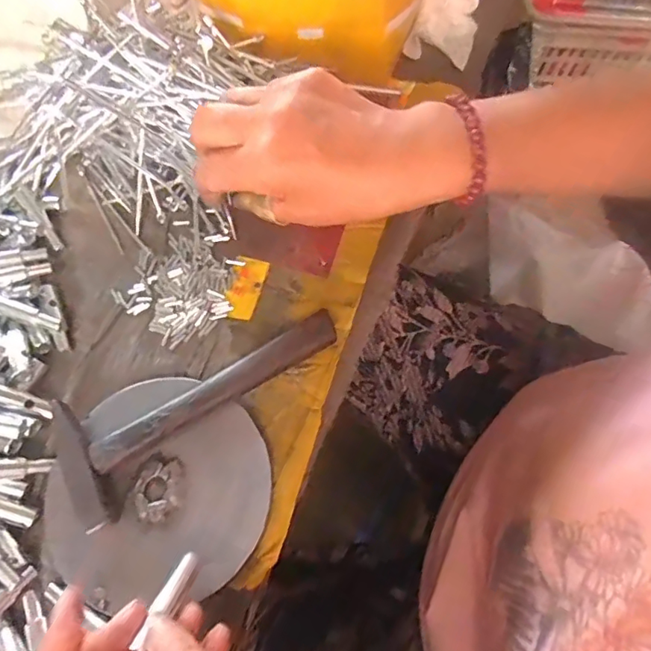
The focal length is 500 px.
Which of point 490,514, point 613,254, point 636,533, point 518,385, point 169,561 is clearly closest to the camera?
point 636,533

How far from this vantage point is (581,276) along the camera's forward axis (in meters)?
0.72

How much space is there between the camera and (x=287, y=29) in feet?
1.20

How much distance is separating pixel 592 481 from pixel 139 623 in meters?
0.23

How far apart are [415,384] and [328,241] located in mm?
190

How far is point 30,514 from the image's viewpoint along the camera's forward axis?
28.8 centimetres

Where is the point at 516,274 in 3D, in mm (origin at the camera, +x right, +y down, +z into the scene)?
(283, -75, 745)

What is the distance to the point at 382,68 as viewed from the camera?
1.296ft

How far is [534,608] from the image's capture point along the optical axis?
28.0 cm

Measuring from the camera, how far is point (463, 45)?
40.9 centimetres

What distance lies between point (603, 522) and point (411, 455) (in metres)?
0.25

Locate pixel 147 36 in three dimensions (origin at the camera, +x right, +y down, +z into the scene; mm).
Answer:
(-123, -200, 349)

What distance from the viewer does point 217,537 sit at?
277 millimetres

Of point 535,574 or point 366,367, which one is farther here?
point 366,367

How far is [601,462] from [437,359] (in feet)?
0.70

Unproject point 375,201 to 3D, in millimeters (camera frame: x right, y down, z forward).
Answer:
(29, -74, 299)

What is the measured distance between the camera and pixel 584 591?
10.00 inches

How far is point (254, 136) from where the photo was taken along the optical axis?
0.28 meters

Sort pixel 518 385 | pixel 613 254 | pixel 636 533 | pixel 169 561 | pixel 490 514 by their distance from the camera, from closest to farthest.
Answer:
pixel 636 533
pixel 169 561
pixel 490 514
pixel 518 385
pixel 613 254

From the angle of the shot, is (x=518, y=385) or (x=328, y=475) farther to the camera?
(x=328, y=475)

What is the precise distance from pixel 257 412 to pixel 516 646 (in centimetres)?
19.8

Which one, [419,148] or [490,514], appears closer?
[419,148]

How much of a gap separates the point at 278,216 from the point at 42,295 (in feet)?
0.55
